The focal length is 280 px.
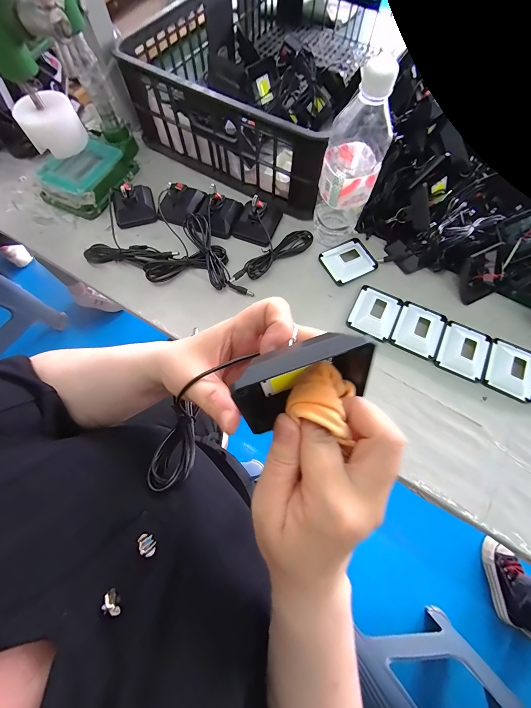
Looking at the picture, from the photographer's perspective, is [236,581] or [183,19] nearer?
[236,581]

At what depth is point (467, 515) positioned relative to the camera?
0.340 metres

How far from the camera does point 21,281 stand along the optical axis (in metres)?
1.428

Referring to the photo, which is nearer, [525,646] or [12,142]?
[12,142]

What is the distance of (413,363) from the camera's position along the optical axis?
1.338ft

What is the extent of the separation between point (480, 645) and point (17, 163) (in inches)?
71.85

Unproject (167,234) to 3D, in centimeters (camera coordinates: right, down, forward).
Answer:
(-17.1, -20.8, 48.2)

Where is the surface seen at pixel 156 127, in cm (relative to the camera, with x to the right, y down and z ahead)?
(-20.1, -41.9, 51.3)

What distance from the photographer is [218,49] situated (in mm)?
600

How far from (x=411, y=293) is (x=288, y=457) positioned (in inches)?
15.58

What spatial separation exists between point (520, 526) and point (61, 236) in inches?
31.25

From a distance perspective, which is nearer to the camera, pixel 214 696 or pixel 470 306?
pixel 214 696

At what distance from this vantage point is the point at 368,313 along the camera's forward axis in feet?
1.362

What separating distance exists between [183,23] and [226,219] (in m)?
0.404

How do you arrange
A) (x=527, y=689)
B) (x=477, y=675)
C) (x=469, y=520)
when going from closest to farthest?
(x=469, y=520) → (x=477, y=675) → (x=527, y=689)

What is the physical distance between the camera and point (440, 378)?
0.401m

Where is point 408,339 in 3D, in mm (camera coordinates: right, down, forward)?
(210, -22, 407)

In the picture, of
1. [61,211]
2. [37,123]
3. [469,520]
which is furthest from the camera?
[61,211]

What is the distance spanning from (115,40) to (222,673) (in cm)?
79.1

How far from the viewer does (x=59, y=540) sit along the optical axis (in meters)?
0.161

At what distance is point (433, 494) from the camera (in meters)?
0.357

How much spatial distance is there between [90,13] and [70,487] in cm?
64.1

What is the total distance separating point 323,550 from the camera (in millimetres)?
143
